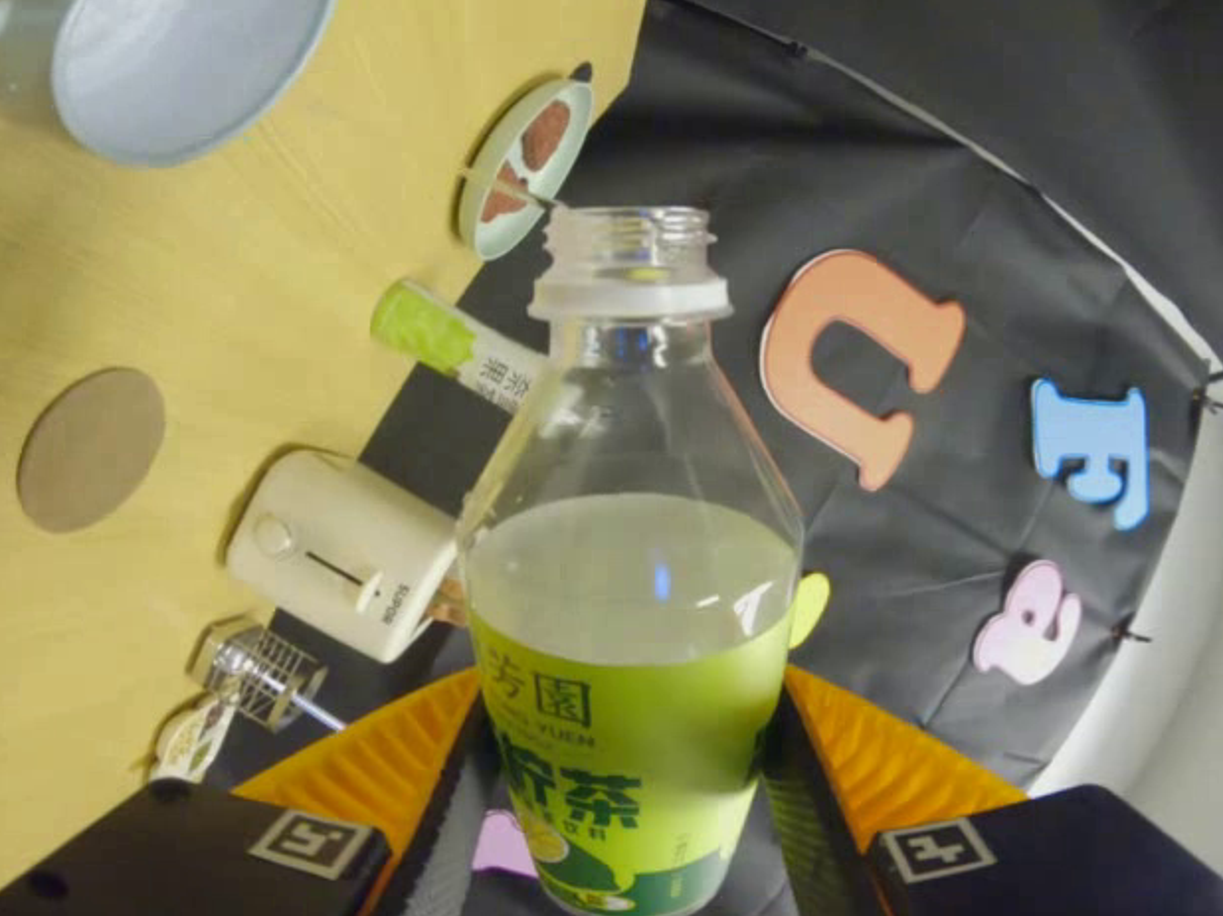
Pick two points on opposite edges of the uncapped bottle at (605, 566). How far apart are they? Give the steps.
Actual span ≈ 6.0 cm
Endpoints: (464, 594), (802, 528)
Apparent span = √((802 − 464)² + (594 − 528)²) = 344 px
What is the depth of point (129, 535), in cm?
37.0
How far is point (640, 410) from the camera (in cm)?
10.1
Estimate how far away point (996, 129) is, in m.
0.77
